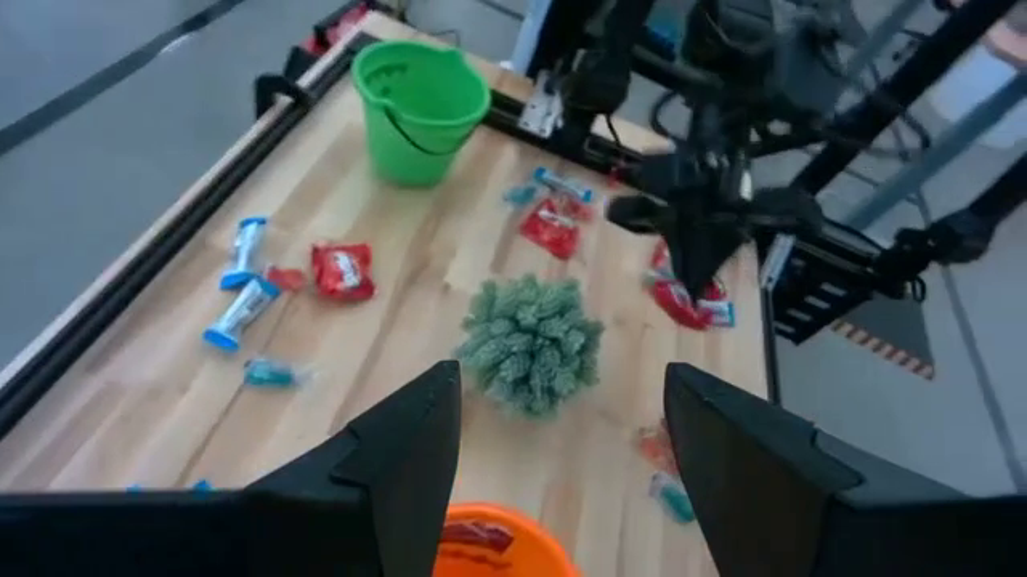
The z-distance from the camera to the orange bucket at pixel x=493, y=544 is 39.6 centimetres.
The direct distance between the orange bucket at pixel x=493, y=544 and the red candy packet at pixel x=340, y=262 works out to 34.8 centimetres.
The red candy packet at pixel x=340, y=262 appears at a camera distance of 58.7 centimetres.
